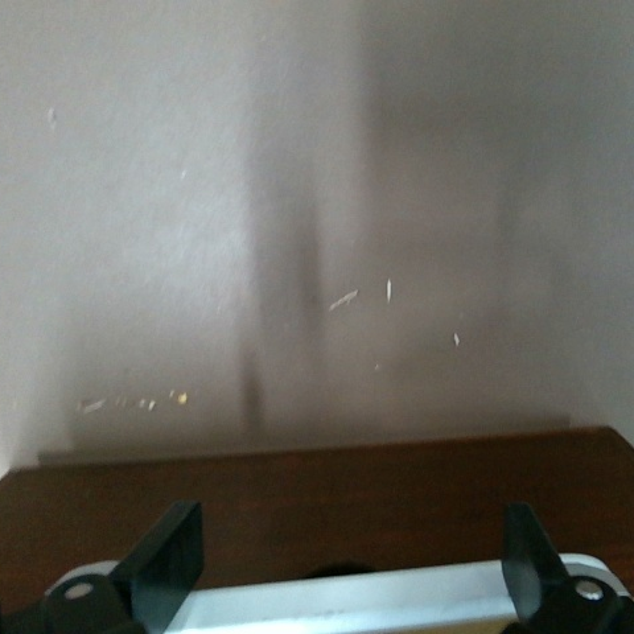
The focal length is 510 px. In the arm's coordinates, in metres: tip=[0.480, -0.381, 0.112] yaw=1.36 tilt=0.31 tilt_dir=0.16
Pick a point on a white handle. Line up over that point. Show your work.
White handle: pixel (354, 597)
Spot straight below the gripper: (339, 356)
Gap right in the image ~ -0.001 m
Gap up in the image ~ -0.008 m
Image right, in the arm's axes = (cos(yaw), sin(yaw)) = (cos(1.36), sin(1.36)) = (0.209, 0.978)
Image up, in the arm's axes = (-sin(yaw), cos(yaw)) = (-0.978, 0.209)
Move = gap right * image right + gap up * image up = -0.001 * (0.209, 0.978) + (-0.008) * (-0.978, 0.209) = (0.008, -0.003) m
Goal = tip + move = (0.480, -0.381) + (0.008, -0.003) = (0.488, -0.384) m
Length of the move = sqrt(0.008**2 + (-0.003)**2) = 0.009 m
Lined up already (within 0.02 m)? 0.009 < 0.02, so yes
